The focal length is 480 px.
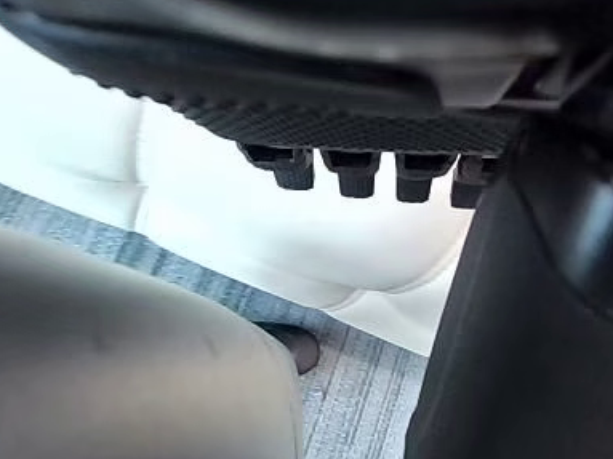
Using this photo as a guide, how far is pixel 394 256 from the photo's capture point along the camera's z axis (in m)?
0.275

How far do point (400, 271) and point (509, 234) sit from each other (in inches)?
9.16

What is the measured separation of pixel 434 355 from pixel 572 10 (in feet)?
0.152

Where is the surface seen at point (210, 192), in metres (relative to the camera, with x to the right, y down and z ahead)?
(-0.049, -0.019, 0.270)

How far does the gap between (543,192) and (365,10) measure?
0.026m

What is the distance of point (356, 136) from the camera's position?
0.233 feet

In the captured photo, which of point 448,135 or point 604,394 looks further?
point 448,135

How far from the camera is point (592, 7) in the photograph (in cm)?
4.2

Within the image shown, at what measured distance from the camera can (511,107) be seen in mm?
53

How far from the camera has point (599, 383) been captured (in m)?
0.045

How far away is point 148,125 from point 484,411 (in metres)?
0.230

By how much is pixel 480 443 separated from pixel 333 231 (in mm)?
219

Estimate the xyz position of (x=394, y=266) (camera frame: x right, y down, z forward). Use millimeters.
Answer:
(52, 22, 280)

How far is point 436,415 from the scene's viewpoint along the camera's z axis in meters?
0.062

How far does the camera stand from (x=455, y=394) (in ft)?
0.192

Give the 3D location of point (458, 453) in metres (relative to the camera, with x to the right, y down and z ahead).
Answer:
(0.019, 0.029, 0.058)

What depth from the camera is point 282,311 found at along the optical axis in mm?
616

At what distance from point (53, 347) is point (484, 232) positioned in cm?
8.6

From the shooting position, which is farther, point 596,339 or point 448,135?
point 448,135

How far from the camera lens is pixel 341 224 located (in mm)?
268
